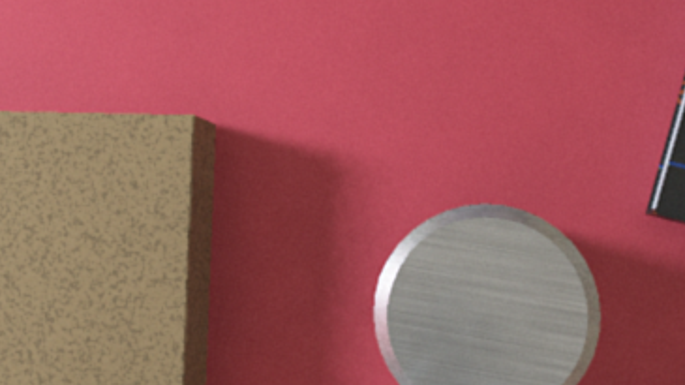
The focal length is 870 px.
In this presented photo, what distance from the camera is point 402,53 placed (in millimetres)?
382

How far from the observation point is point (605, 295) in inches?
14.35

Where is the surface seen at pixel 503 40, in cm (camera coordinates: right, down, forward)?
(6.9, -6.5, 37.6)

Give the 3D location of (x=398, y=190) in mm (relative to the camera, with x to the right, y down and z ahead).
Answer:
(25, -1, 379)

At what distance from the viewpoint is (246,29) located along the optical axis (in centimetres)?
39.3

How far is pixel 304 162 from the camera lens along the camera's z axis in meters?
0.386

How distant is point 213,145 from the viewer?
388 mm

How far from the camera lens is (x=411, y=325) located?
25.5cm

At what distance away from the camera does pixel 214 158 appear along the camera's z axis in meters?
0.392

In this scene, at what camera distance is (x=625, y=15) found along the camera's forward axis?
0.369 m

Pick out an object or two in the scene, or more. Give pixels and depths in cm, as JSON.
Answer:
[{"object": "can", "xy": [487, 314], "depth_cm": 25.2}, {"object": "box", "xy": [2, 301], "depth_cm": 37.0}]
